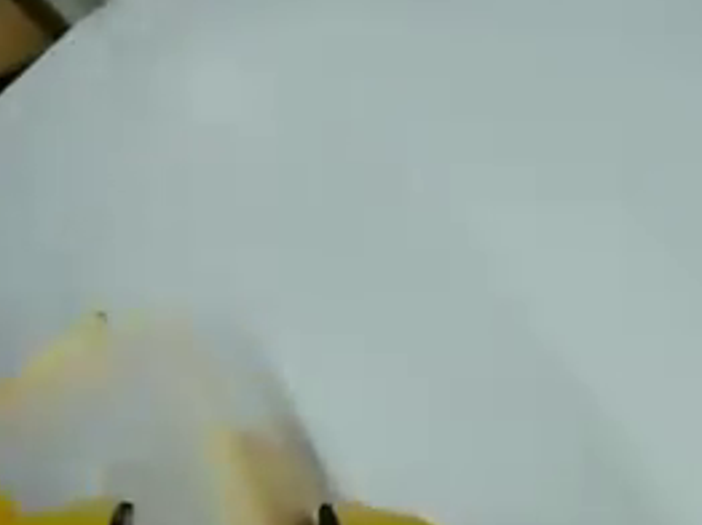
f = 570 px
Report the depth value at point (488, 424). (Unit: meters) about 0.178 m
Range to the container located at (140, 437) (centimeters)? about 22.3 cm
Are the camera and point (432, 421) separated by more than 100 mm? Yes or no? yes
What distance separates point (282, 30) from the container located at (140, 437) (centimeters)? about 26.7 cm
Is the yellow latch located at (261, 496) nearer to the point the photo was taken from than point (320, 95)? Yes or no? yes
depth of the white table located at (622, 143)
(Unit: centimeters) about 21.3 cm
